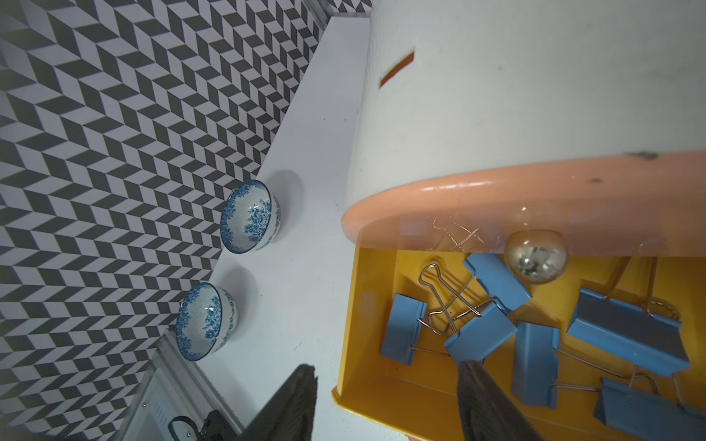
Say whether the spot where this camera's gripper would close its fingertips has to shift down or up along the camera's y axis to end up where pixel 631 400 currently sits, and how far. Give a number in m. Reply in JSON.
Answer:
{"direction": "down", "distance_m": 0.050}

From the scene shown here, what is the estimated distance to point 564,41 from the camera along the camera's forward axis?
0.203ft

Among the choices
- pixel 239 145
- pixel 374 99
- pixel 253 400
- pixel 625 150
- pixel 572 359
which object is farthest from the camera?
pixel 239 145

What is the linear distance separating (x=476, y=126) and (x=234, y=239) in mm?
451

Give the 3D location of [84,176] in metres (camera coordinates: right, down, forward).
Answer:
(-0.411, -0.071, 0.358)

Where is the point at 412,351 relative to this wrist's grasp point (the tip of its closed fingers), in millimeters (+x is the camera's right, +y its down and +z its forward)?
(36, 50, 123)

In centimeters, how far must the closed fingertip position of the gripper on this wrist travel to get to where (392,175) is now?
7.0

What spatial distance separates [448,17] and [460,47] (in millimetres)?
13

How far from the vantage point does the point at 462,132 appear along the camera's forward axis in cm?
7.2

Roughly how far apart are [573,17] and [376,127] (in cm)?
6.2

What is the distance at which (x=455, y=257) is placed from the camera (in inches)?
8.95

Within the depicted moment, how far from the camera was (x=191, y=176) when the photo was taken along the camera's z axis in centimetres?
46.3

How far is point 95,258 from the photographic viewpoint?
1.315 ft

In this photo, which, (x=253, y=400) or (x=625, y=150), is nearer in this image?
(x=625, y=150)

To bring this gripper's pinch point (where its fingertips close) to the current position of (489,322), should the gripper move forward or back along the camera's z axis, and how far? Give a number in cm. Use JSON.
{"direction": "forward", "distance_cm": 9.8}

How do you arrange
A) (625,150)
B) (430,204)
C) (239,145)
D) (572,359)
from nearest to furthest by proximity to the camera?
(625,150)
(430,204)
(572,359)
(239,145)

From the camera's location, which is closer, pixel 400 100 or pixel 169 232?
pixel 400 100

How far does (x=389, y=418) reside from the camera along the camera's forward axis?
0.164m

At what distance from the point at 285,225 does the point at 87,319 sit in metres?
0.363

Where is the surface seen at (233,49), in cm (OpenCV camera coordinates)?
(-23.9, -30.2, 44.2)

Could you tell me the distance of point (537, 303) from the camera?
7.54 inches

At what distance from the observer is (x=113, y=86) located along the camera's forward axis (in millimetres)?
346

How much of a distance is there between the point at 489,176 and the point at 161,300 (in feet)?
2.104

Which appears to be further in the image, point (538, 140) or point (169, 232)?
point (169, 232)

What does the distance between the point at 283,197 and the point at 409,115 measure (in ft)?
1.314

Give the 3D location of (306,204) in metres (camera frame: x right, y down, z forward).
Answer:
(-0.101, -0.039, 0.422)

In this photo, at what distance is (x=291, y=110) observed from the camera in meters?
0.495
